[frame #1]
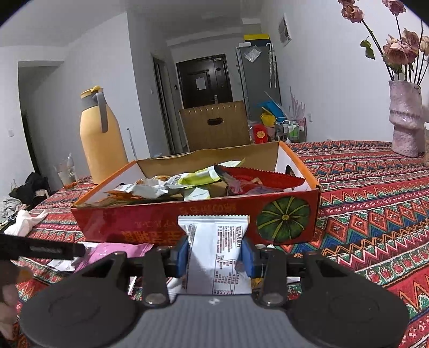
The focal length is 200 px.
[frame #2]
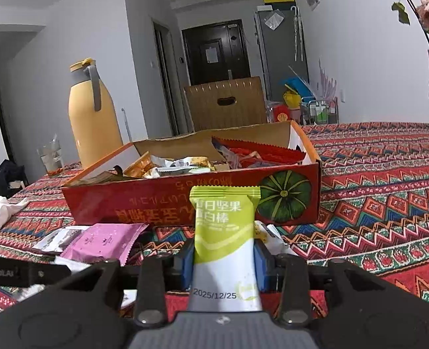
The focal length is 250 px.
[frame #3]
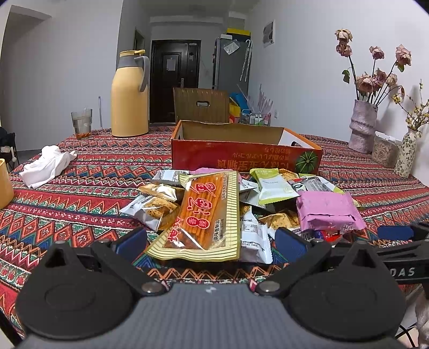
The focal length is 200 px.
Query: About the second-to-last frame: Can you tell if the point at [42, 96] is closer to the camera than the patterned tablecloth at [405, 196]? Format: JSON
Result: {"value": false}
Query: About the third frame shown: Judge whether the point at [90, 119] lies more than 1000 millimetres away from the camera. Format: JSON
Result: {"value": false}
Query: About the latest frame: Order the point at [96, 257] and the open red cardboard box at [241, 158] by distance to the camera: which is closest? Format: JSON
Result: {"value": "point at [96, 257]"}
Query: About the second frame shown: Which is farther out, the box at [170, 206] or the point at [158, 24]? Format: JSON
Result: {"value": "point at [158, 24]"}
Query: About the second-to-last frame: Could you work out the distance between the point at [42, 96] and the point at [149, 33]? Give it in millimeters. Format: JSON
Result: {"value_mm": 1737}
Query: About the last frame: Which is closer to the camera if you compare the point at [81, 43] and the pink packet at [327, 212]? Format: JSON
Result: {"value": "pink packet at [327, 212]"}
